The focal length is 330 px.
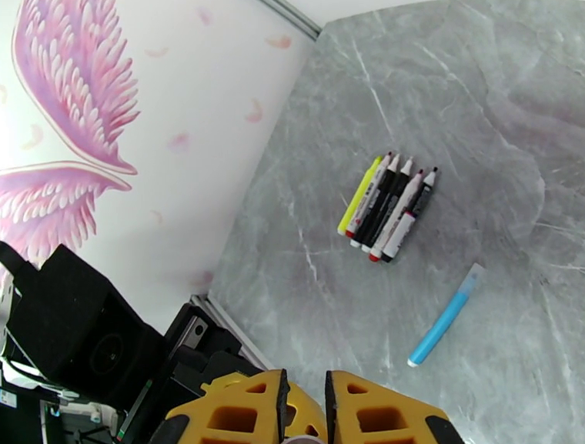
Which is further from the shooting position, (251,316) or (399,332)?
(251,316)

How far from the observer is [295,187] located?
575 mm

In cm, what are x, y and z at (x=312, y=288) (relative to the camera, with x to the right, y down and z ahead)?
(3.0, 9.9, 47.6)

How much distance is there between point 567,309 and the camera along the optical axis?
0.697 feet

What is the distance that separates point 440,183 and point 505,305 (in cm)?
16.9

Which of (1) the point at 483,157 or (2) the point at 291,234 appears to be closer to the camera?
(1) the point at 483,157

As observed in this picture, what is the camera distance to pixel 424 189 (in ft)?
1.203

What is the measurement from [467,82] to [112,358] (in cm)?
47.3

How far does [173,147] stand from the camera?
2.104ft

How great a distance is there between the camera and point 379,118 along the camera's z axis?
1.550 ft

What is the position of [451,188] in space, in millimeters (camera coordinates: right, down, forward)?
(189, -41, 354)

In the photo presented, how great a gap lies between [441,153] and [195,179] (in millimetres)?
507

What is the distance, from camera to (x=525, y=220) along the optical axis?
27.4cm

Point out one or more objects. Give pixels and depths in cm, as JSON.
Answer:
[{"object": "yellow pen", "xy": [359, 195], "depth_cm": 44.3}, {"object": "light blue pen", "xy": [443, 324], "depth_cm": 30.5}, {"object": "grey marble worktop", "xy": [466, 101], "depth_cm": 36.2}]

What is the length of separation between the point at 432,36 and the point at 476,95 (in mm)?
158

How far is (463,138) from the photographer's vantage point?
0.355 metres

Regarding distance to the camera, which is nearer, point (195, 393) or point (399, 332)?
point (195, 393)

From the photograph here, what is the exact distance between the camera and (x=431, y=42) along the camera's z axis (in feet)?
1.406
